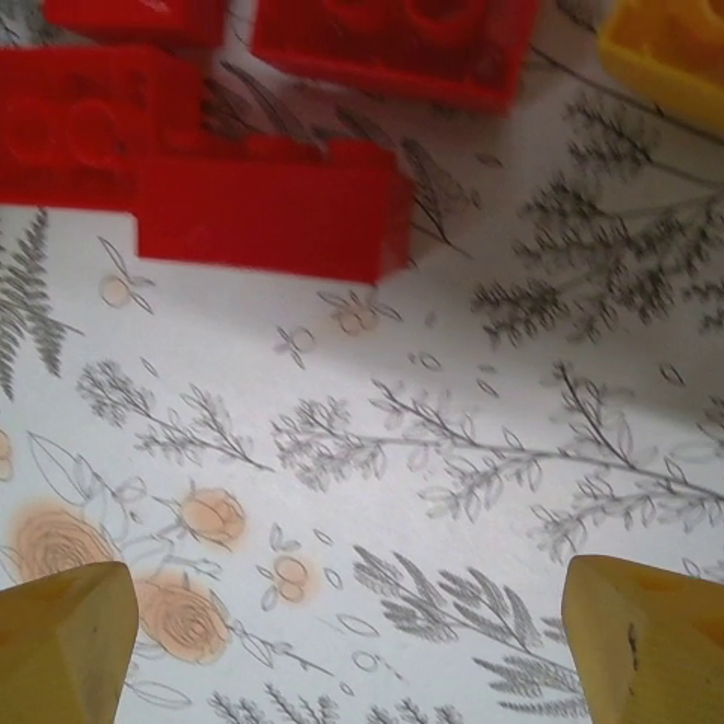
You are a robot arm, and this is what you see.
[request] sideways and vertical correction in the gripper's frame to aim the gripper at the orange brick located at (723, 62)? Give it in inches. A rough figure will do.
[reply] right: 2 in / up: 3 in
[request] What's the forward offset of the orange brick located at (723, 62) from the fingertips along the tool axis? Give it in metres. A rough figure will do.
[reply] 0.03 m
